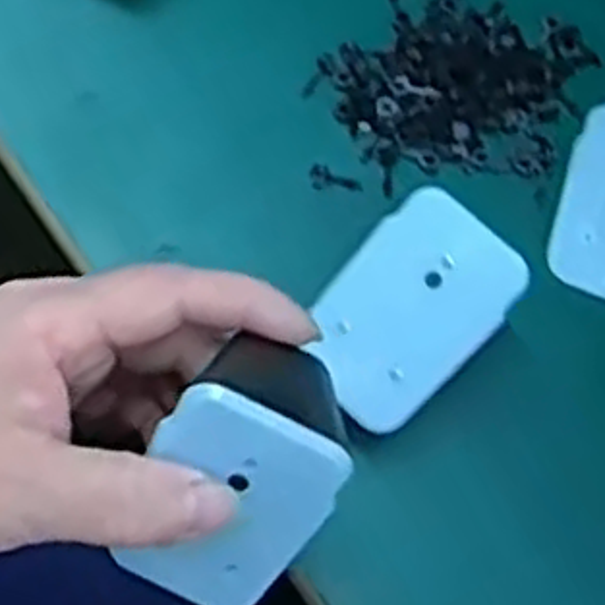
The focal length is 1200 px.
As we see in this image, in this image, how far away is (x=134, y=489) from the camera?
28.6 centimetres

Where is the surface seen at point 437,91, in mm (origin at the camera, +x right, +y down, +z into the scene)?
(48, -74, 419)

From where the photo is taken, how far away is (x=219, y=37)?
42.7 centimetres

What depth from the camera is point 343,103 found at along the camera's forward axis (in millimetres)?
421

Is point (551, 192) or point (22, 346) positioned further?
point (551, 192)

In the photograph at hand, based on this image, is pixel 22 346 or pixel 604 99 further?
pixel 604 99

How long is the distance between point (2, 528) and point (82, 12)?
21.3cm

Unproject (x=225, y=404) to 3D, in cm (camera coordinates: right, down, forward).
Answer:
(-1.8, 2.3, 28.3)

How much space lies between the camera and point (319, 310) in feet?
1.233

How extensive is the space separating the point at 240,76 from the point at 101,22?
56 mm

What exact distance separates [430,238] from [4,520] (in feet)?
0.509

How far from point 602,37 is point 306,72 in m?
0.110

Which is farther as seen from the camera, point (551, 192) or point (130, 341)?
point (551, 192)

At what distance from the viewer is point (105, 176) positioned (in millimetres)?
413

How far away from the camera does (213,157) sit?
41.6 centimetres

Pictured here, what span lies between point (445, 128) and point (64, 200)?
5.29 inches

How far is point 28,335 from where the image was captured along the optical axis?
0.296 metres

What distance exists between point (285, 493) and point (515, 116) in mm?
185

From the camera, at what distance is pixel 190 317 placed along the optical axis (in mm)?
310

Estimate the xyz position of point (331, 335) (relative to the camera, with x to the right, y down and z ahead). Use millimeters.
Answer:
(9, 10, 374)

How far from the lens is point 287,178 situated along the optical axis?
0.415 metres
